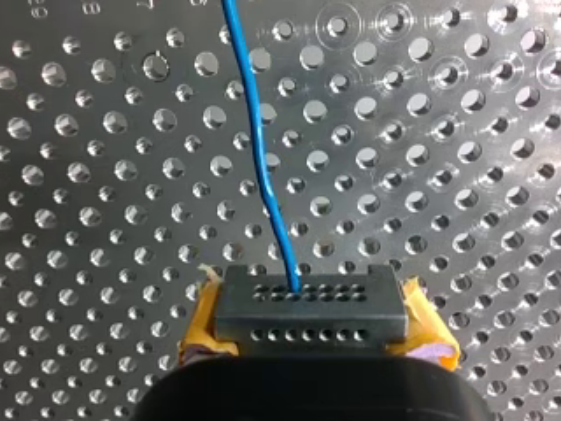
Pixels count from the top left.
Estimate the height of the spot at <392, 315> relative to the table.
about 11.3 cm
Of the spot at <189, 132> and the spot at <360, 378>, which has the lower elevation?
the spot at <189, 132>
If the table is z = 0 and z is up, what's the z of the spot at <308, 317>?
about 11.5 cm
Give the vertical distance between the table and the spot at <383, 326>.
about 11.4 cm
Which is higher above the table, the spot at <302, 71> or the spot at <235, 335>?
the spot at <235, 335>
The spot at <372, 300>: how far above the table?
about 10.9 cm
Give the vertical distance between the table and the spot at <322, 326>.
about 11.6 cm
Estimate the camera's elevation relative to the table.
about 20.6 cm
